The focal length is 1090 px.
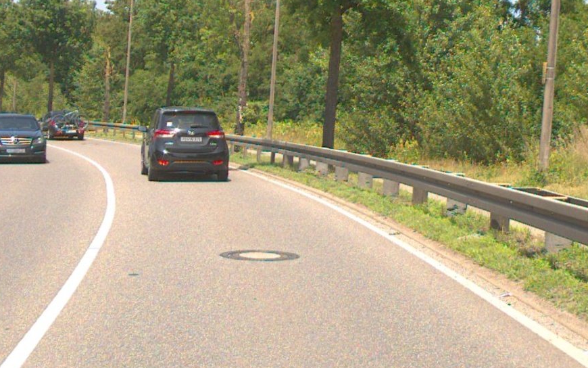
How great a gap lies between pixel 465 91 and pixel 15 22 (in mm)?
43689

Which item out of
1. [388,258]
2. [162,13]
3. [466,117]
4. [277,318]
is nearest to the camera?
[277,318]

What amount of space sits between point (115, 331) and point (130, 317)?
0.50 meters

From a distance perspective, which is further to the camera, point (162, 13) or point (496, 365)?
point (162, 13)

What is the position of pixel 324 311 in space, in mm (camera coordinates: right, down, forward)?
(231, 932, 8463)

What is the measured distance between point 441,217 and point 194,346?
7465 mm

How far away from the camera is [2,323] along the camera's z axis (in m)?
7.94

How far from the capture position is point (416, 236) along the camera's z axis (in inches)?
523

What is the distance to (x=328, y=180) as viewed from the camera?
71.8 ft

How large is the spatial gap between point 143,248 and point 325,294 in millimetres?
3579

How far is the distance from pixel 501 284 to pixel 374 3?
15589 millimetres

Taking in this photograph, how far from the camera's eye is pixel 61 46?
71156mm

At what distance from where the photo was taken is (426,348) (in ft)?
23.6

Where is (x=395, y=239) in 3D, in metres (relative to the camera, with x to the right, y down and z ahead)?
(1.21, 0.64, 13.15)

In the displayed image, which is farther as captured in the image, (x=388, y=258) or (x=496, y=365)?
(x=388, y=258)

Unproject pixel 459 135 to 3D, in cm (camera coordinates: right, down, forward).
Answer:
(505, -141, 3321)

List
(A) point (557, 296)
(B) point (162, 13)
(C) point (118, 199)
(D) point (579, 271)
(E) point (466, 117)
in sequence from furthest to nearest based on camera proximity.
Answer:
(B) point (162, 13)
(E) point (466, 117)
(C) point (118, 199)
(D) point (579, 271)
(A) point (557, 296)

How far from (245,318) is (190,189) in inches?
526

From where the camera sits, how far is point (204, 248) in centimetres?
1215

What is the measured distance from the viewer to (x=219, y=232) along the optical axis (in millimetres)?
13800

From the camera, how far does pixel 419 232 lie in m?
13.5

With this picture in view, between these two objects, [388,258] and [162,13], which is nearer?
[388,258]

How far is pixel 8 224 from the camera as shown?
1463 centimetres
